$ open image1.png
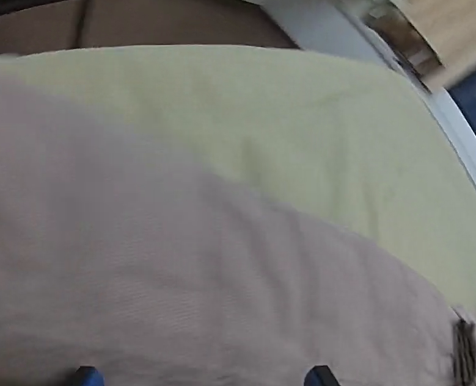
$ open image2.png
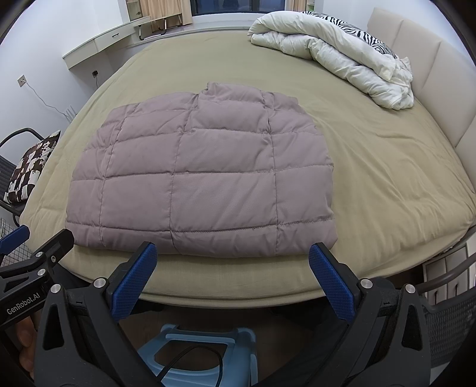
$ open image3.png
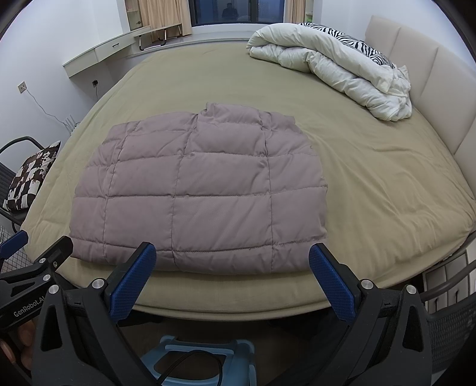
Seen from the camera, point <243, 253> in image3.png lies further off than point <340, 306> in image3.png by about 17.7 centimeters.
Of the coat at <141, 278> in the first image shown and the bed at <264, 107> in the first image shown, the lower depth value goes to the coat.
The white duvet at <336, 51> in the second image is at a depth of 54.5 centimeters.
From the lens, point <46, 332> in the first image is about 11.2 centimeters away.
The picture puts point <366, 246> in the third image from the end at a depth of 28.2 centimeters.
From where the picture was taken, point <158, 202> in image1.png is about 17.5 centimeters away.
